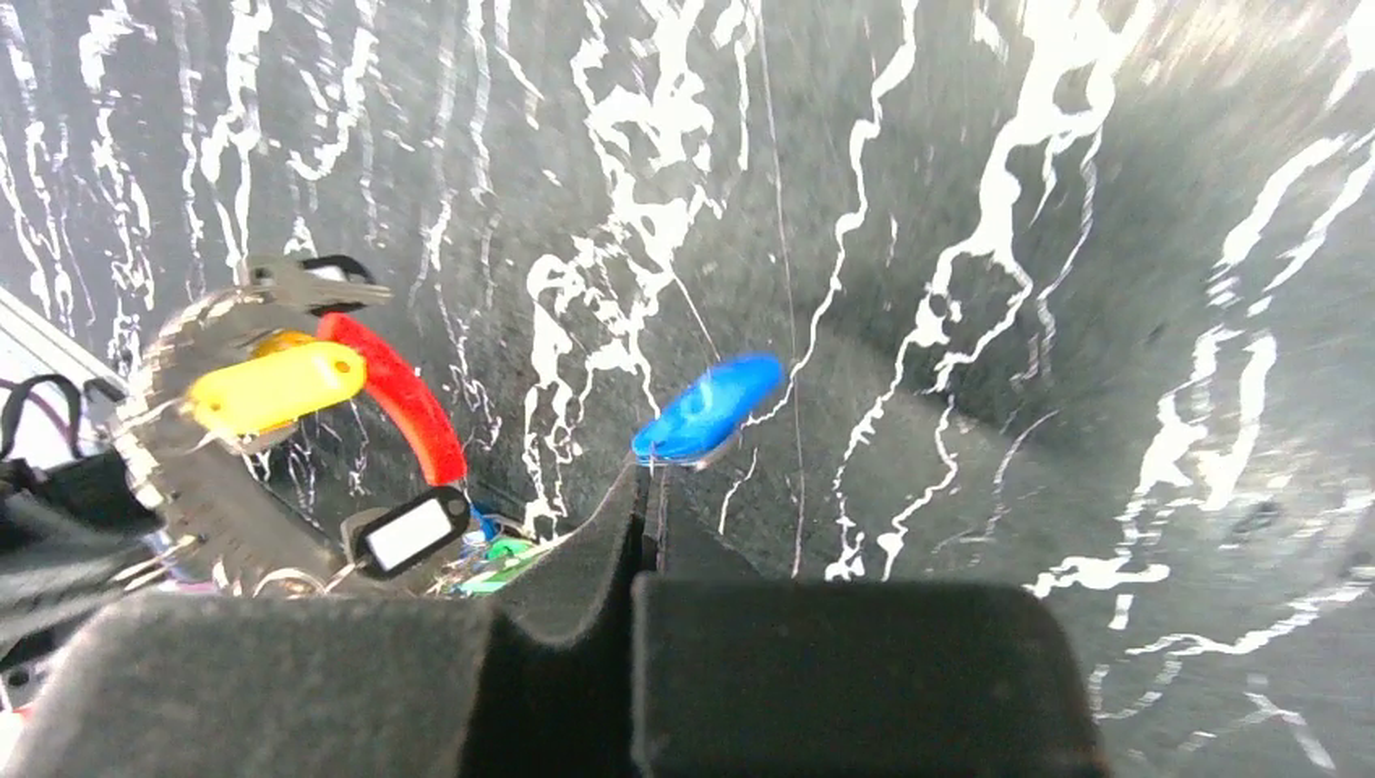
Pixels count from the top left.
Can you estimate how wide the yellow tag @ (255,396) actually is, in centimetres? Approximately 2.2 centimetres.
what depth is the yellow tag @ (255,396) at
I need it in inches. Approximately 8.3 inches.
